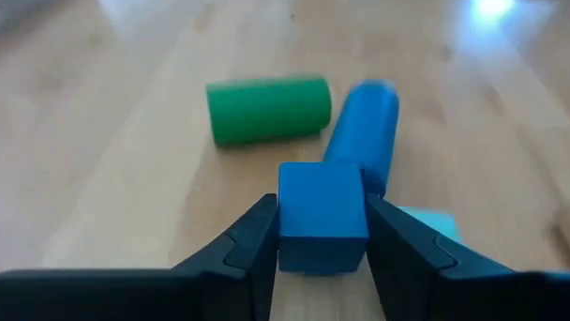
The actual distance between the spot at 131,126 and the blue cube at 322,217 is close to 4.9 inches.
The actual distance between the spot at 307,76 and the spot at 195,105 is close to 3.1 inches.
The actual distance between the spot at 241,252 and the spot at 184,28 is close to 8.7 inches.
